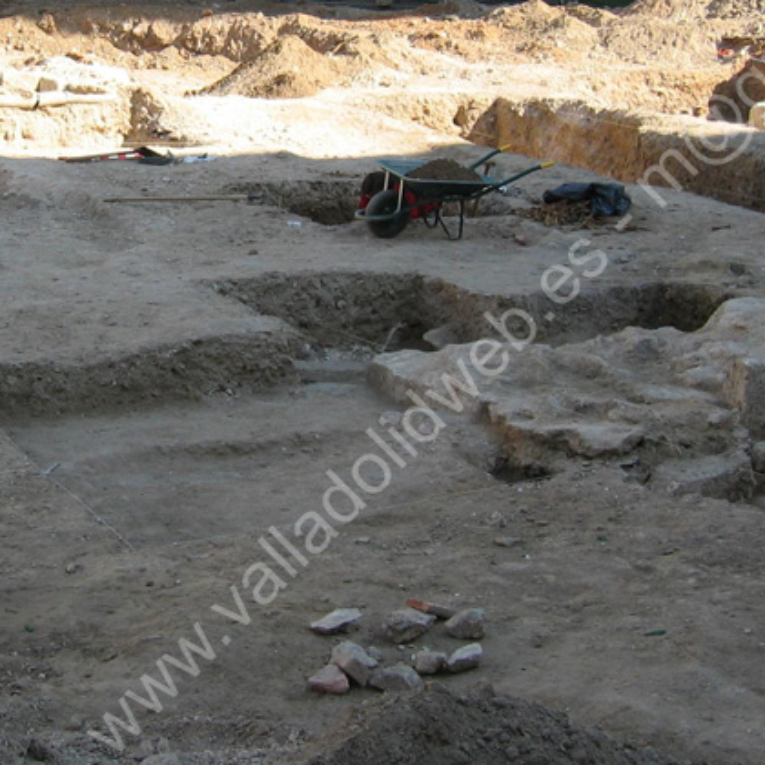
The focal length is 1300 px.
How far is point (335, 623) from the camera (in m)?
4.465
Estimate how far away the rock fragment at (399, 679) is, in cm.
405.1
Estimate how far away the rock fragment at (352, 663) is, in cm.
412.5
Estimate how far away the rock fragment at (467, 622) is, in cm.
449.2
